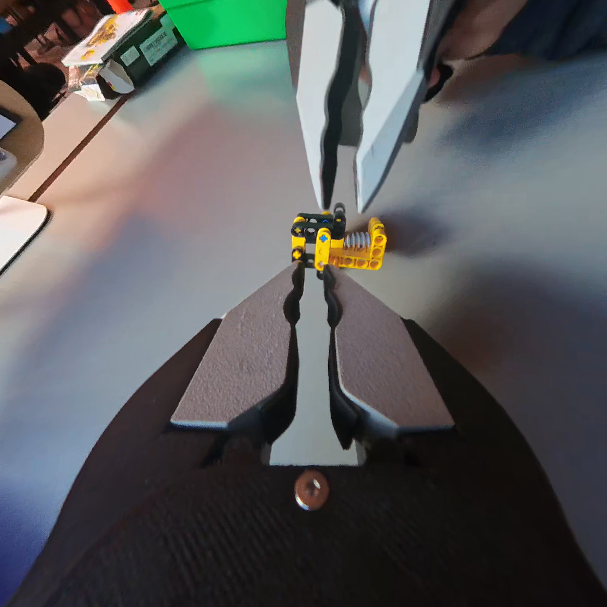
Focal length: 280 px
Would the spot at 290,195 be more than 60 cm from the camera in this shot? Reply YES or NO. NO
Is the spot at 291,197 more in the foreground than the spot at 465,36? Reply YES or NO. NO
Tell me the distance from the viewpoint to the spot at 37,535. I need it in cm. 17.8
What's the depth to the spot at 442,251, in cm? 17.7
What distance separates the spot at 291,197 from the spot at 37,535, in cm? 27.4
Who is nearer to the camera, the spot at 370,279 or the spot at 293,341? spot at 293,341
Now find how far the spot at 290,195 is from the spot at 465,36. I need it in cm. 14.9
